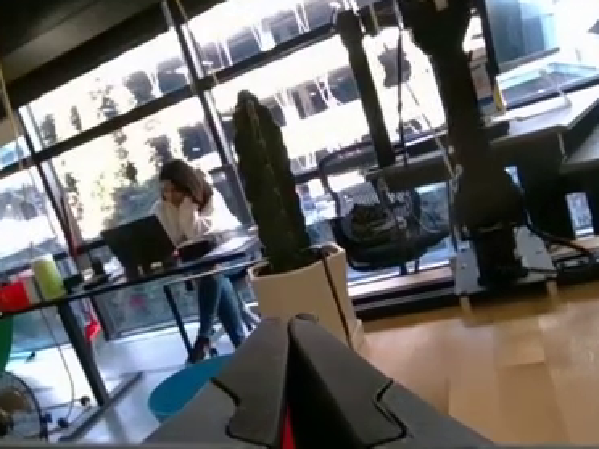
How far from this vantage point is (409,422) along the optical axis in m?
0.06

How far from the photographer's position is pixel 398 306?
79.4 centimetres

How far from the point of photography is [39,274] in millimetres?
2410

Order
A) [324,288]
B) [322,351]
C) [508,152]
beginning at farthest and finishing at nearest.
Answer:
[508,152]
[324,288]
[322,351]

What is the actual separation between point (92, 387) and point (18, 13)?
249.4 cm

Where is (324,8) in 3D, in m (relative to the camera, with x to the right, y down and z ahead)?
(0.137, -1.285, 3.194)

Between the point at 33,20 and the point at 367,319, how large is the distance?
3.46 meters

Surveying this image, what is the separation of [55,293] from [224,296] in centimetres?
90.4

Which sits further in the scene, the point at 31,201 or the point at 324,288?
the point at 31,201

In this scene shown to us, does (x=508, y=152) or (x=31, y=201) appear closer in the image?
(x=508, y=152)

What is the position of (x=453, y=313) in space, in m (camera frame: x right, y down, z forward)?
(0.211, 0.124, 0.747)

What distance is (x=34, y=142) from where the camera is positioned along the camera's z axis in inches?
146.76

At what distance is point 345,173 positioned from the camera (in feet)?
10.97

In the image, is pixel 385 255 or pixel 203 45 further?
pixel 203 45

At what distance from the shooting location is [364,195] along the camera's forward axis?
3236 millimetres

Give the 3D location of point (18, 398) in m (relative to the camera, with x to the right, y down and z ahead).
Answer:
(-1.396, 0.865, 2.405)

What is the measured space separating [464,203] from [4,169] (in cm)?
396.8

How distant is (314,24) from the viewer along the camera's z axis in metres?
3.22

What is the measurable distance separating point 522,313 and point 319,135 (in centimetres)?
277.2

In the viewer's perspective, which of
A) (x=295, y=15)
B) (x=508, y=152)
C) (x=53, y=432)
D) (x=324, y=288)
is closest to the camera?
(x=324, y=288)

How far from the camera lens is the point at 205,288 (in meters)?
2.88

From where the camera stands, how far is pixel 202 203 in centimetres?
272.6

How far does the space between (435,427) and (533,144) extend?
1134 mm
